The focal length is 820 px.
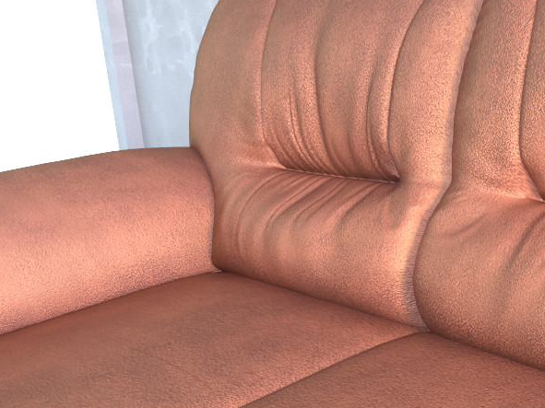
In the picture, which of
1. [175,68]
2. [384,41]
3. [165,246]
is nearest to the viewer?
[384,41]

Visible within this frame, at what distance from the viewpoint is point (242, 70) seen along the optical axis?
1.45m

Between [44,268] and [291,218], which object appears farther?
[44,268]

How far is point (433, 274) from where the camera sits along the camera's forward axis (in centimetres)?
101

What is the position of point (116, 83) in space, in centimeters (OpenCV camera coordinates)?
(-75, -58, 395)

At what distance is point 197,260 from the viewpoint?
1495mm

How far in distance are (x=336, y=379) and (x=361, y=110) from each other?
17.2 inches

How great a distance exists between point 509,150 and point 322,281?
34 centimetres

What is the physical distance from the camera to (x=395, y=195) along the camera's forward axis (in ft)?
3.74

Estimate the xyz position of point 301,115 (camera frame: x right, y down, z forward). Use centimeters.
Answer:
(5, -14, 134)

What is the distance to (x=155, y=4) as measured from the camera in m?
3.67

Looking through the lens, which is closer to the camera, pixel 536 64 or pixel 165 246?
pixel 536 64

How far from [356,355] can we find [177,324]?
28 cm

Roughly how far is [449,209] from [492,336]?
0.18m

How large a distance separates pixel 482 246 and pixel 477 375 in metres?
0.15

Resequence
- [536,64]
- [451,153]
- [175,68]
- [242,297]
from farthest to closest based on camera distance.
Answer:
[175,68] → [242,297] → [451,153] → [536,64]

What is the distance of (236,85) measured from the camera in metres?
1.47

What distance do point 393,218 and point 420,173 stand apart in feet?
0.24

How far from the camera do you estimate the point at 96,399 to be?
969 mm

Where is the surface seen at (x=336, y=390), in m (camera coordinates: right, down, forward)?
(0.07, 0.21, 0.92)

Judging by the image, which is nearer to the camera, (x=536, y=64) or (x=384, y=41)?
(x=536, y=64)

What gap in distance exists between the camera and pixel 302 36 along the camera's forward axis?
1.34 metres

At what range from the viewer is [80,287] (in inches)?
53.7
